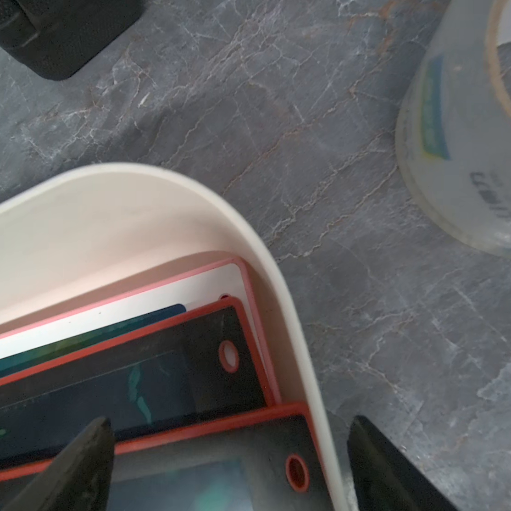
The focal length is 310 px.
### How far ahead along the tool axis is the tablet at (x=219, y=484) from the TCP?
0.6 cm.

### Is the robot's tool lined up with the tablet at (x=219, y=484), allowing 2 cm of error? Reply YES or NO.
NO.

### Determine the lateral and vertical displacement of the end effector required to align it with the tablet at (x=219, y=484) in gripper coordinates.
0.6 cm to the left and 3.0 cm down.

